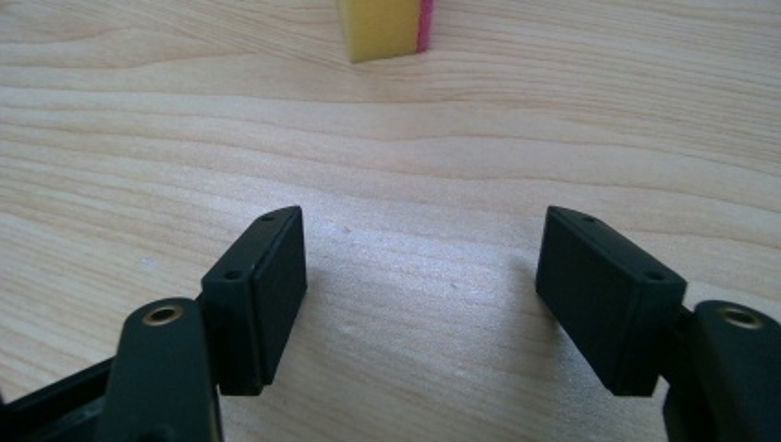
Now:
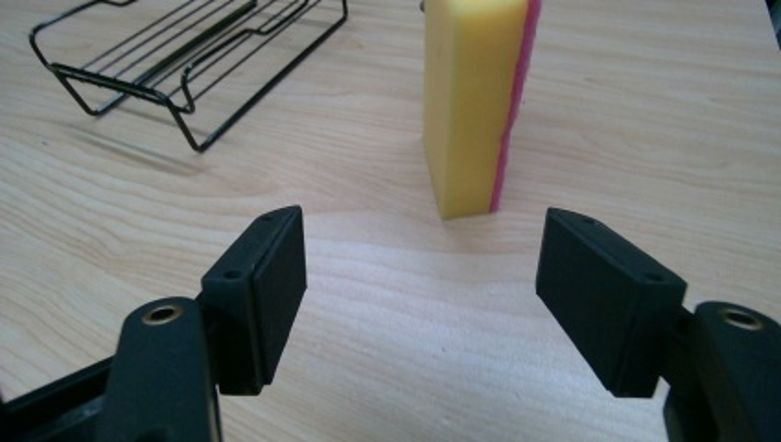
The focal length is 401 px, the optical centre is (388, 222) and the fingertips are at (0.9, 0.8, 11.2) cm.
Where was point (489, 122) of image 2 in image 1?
out of view
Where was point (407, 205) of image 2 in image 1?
[303, 46]
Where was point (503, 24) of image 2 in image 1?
out of view
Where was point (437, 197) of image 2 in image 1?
[345, 38]
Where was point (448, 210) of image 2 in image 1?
[359, 55]
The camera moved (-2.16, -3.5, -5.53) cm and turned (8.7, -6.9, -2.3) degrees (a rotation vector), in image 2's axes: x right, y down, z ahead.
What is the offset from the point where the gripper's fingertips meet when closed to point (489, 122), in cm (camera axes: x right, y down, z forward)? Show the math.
Match in image 1: out of view, so can't triangulate
Depth by eye ≈ 16.2 cm
Right of the camera = (x − centre x) × depth ÷ focal length = (489 − 388) × 16.2 ÷ 401 = 4.1 cm
Down from the camera = (y − centre y) × depth ÷ focal length = (122 − 222) × 16.2 ÷ 401 = -4.0 cm
Offset = (right, down, depth) − fingertips = (4.1, -4.0, 16.2) − (0.9, 0.8, 11.2) = (3.2, -4.8, 5.0) cm
Between the fingers? no
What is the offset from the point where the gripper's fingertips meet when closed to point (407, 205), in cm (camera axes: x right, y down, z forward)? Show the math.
Match in image 1: (303, 46)
Lens distortion: small
With the camera's turn undone = (303, 46) rotated by (-8.7, 6.9, 2.3) degrees = (361, 115)
Shift in y = 115 − 205 = -90 px
Pixels from centre = 115 − 222 = -107 px
Depth = (focal length × move down − pixels from centre × move ahead) ÷ shift = (401 × (-3.5) − (-107) × (-5.53)) ÷ (-90) = (-1403.5 − 591.71) ÷ (-90) = -1995.21 ÷ (-90) = 22.2 cm
Right of the camera = (x − centre x) × depth ÷ focal length = (407 − 388) × 22.2 ÷ 401 = 1.1 cm
Down from the camera = (y − centre y) × depth ÷ focal length = (205 − 222) × 22.2 ÷ 401 = -0.9 cm
Offset = (right, down, depth) − fingertips = (1.1, -0.9, 22.2) − (0.9, 0.8, 11.2) = (0.2, -1.7, 11.0) cm
Between the fingers? no
